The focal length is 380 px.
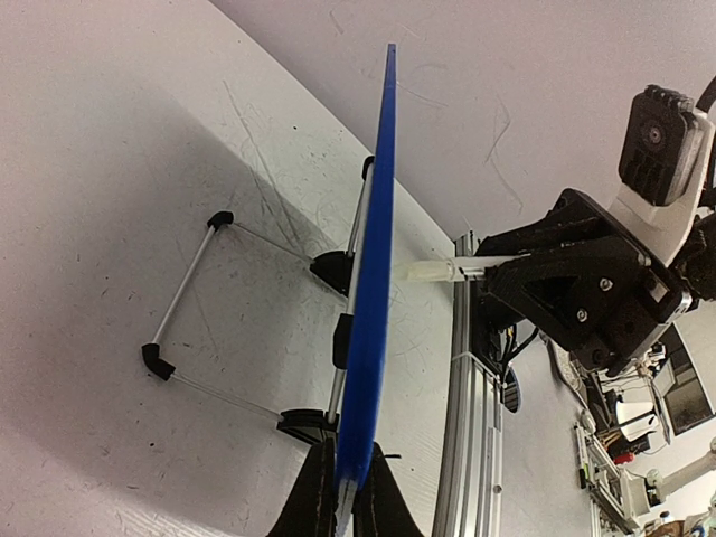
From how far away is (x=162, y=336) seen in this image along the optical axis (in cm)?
22.7

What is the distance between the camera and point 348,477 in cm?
6.4

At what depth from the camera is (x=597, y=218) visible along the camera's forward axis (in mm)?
169

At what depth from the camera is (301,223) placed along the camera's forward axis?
0.393 m

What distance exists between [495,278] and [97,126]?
0.319 meters

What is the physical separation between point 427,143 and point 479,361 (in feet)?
1.199

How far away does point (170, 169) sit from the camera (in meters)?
0.301

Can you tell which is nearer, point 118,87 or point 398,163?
point 118,87

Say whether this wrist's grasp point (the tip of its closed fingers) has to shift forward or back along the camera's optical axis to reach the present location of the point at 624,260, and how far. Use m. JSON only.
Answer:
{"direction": "forward", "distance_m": 0.049}

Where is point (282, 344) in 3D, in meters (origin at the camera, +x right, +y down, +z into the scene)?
(-0.052, 0.066, 0.296)

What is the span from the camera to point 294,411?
26.5cm

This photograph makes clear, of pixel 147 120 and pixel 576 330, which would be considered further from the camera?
pixel 147 120

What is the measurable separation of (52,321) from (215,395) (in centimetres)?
11.6

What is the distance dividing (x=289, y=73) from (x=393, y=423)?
53.6 centimetres

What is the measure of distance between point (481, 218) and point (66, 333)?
2.164 ft

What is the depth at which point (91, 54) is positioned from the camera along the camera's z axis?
0.287 m

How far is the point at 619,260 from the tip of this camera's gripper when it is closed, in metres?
0.143

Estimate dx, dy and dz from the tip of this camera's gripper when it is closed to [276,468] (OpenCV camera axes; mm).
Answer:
(-49, 90, 140)

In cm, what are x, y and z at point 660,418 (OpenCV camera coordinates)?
(205.1, 103.3, 176.6)

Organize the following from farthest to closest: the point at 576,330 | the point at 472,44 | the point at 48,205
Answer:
the point at 472,44
the point at 48,205
the point at 576,330

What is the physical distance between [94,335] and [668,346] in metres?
3.410

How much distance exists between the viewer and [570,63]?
48.5 centimetres

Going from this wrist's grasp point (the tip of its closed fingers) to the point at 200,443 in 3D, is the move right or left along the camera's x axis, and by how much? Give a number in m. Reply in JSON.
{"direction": "left", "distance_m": 0.092}

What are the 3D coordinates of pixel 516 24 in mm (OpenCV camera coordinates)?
(262, -370, 475)

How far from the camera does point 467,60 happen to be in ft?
1.736

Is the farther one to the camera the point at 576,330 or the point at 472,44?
the point at 472,44

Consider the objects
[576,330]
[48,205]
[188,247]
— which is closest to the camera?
[576,330]
